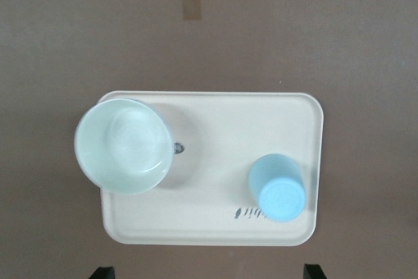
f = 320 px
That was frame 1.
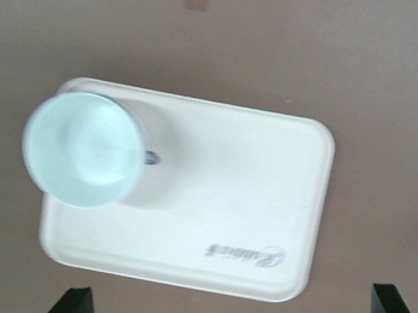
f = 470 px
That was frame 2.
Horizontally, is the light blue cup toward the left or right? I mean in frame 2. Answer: left
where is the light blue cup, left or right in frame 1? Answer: right
